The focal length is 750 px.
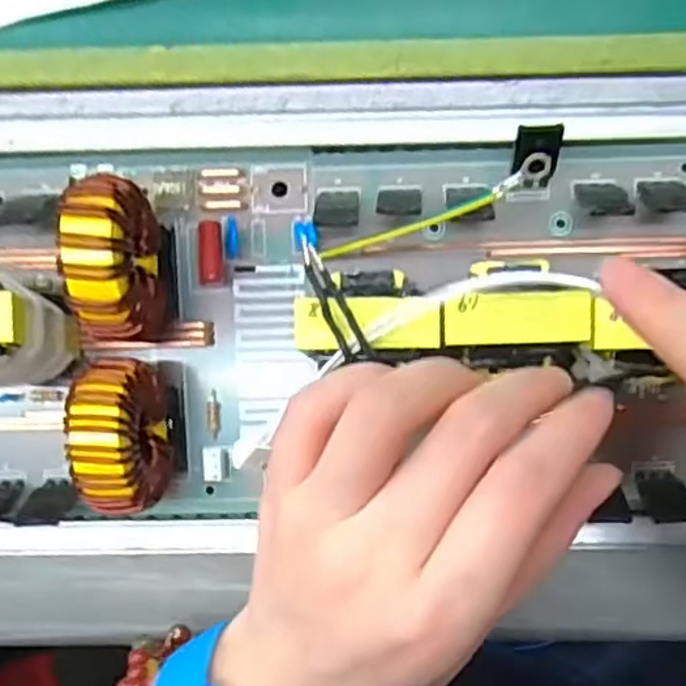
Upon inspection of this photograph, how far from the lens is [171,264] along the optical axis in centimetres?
29.4

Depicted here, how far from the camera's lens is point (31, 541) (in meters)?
0.289

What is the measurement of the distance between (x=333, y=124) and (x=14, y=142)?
0.376 ft

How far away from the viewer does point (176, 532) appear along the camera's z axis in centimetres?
28.7

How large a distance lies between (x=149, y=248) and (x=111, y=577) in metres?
0.122

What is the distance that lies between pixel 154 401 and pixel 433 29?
0.161 m

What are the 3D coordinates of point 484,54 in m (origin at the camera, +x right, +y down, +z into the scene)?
(0.050, -0.094, 0.273)

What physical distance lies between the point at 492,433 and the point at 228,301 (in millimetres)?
151

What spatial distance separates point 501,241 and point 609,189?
1.66 inches

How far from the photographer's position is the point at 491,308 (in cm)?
23.3

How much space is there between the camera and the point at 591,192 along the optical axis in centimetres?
28.0

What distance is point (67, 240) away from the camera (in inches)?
9.71

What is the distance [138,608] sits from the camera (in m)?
0.281

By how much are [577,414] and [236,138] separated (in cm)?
17.2

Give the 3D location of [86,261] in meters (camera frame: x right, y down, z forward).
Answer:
(-0.078, -0.022, 0.246)

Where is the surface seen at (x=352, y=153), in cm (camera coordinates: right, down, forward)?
(0.5, -6.6, 29.4)

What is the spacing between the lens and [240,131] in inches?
11.43

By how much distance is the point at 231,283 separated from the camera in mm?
292
